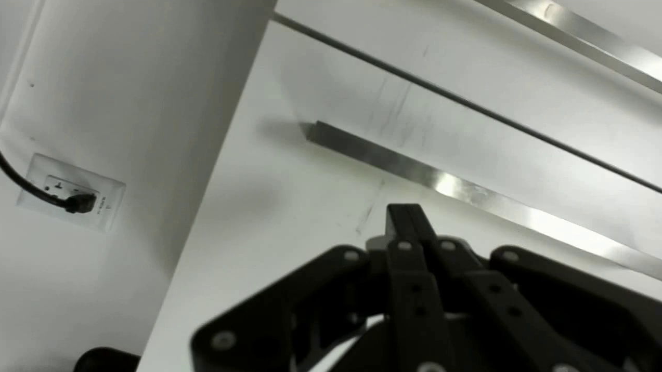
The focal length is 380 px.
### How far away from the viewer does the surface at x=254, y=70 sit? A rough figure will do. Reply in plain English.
Maybe 24 cm.

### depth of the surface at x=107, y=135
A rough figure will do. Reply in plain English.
52 cm.

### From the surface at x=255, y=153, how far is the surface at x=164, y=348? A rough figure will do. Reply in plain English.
Around 14 cm.

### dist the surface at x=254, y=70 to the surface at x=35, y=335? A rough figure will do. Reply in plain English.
Roughly 55 cm.

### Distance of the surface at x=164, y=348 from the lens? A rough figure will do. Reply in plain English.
It's about 25 cm away.

